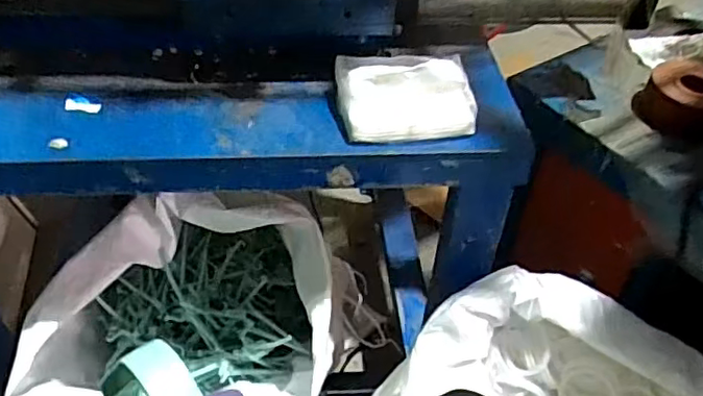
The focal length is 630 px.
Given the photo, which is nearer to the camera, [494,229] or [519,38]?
[494,229]

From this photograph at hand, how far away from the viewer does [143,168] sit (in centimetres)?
57.0

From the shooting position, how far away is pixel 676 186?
2.138 ft

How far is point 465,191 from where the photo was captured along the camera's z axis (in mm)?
629

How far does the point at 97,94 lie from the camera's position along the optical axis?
615mm

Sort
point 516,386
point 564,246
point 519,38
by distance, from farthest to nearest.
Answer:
1. point 519,38
2. point 564,246
3. point 516,386

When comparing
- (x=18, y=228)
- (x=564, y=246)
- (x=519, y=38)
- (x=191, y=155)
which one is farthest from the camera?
(x=519, y=38)

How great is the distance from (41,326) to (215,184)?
1.014 ft

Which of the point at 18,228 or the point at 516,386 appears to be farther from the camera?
the point at 18,228

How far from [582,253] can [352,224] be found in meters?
0.632

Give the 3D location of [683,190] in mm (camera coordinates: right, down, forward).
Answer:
(337, -8, 644)

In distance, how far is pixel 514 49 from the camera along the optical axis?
1.943 m

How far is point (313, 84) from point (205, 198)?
10.08 inches

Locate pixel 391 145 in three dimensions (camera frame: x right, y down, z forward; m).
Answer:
(0.037, -0.049, 0.585)

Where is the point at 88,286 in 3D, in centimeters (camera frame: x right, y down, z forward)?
(-31.3, 10.5, 75.5)

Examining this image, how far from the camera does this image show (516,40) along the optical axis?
75.95 inches

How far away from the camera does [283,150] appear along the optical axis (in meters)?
0.572

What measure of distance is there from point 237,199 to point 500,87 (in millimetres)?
339

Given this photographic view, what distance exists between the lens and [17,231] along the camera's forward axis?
125.2cm

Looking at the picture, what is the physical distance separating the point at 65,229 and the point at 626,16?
3.757 feet

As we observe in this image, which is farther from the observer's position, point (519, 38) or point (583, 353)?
point (519, 38)

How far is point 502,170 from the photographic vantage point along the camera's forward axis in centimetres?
60.6

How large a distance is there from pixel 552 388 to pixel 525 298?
0.441ft
